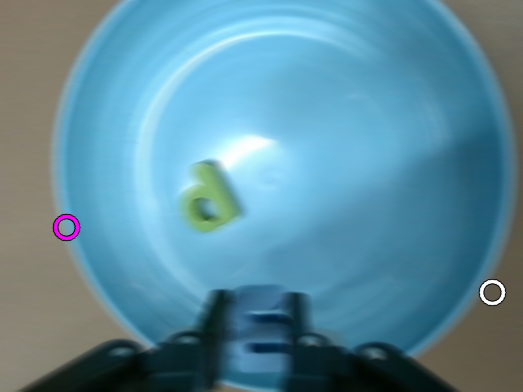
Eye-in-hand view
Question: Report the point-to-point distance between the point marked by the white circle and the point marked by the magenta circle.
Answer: Approximately 21.0 cm.

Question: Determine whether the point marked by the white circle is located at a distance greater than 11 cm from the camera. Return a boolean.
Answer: True

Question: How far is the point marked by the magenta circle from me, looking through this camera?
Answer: Approximately 17.8 cm.

